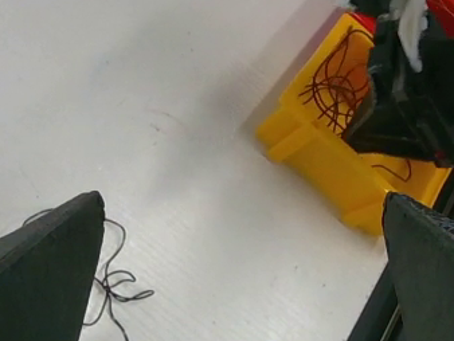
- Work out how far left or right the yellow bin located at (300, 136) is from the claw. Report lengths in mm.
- Right: 43 mm.
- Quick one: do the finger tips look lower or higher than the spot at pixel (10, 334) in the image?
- Higher.
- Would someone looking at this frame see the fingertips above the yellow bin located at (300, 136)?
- No.
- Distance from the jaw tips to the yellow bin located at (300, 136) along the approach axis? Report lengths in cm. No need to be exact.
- 19 cm.
